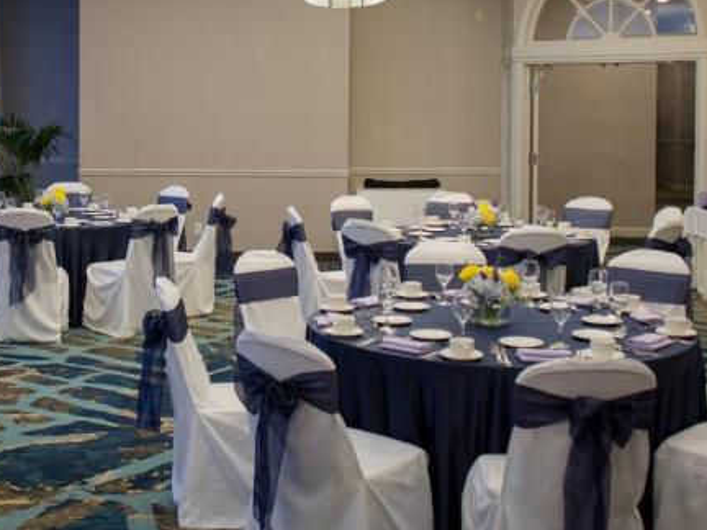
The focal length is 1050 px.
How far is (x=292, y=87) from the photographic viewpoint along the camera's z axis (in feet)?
37.6

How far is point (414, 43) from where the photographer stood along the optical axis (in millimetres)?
12126

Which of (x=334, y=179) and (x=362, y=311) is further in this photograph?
(x=334, y=179)

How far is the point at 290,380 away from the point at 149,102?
853 cm

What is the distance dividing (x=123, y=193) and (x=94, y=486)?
725 cm

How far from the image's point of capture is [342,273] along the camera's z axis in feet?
25.3

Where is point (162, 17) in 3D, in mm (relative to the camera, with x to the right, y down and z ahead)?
(-2117, -2753, 11290)

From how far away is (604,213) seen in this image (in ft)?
28.6

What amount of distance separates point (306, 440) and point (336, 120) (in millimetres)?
8350

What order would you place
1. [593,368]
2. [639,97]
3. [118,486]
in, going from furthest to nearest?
[639,97] > [118,486] > [593,368]

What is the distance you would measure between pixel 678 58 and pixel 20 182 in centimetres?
683

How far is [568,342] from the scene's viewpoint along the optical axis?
4269 millimetres

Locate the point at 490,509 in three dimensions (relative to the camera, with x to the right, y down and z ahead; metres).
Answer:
(0.42, 0.77, 3.49)

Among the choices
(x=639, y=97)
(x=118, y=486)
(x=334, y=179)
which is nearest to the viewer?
(x=118, y=486)

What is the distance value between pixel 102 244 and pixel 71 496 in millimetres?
3628

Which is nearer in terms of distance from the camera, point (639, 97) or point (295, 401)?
point (295, 401)

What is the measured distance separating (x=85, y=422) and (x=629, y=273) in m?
2.91

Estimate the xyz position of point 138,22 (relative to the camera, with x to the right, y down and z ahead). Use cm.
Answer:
(-239, -270, 1128)

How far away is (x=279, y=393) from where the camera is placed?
341cm

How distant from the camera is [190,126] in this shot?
11469 millimetres

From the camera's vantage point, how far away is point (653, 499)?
12.9 feet

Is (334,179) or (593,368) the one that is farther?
(334,179)

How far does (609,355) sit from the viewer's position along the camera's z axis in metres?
3.93
